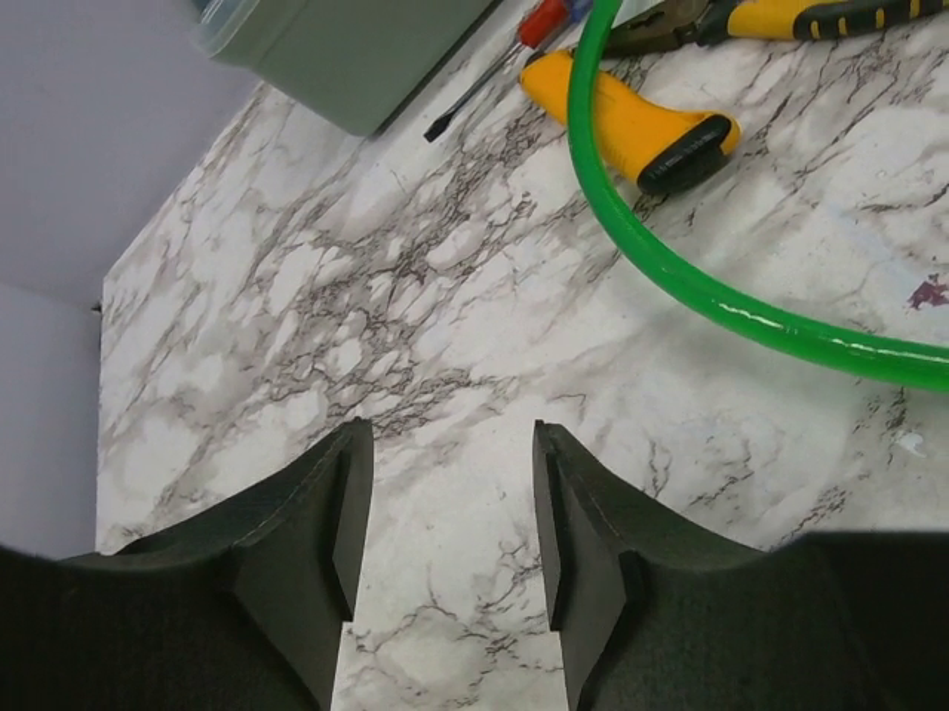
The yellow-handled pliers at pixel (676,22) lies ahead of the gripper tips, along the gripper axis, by 19.4cm.
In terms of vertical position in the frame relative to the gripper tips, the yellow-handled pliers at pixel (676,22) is further up.
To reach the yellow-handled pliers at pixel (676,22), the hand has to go right.
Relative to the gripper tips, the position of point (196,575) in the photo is lower.
